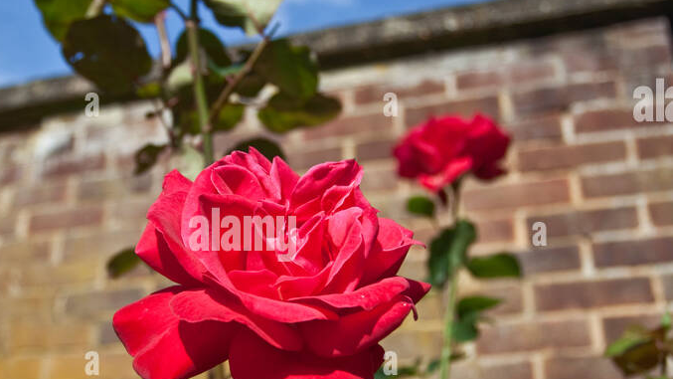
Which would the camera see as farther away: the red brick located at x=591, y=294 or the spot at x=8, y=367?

the spot at x=8, y=367

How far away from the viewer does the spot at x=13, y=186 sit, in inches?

91 in

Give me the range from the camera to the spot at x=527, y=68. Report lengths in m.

1.96 m

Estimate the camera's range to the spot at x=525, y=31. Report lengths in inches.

78 in

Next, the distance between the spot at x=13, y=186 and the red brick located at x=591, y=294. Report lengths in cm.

132 cm

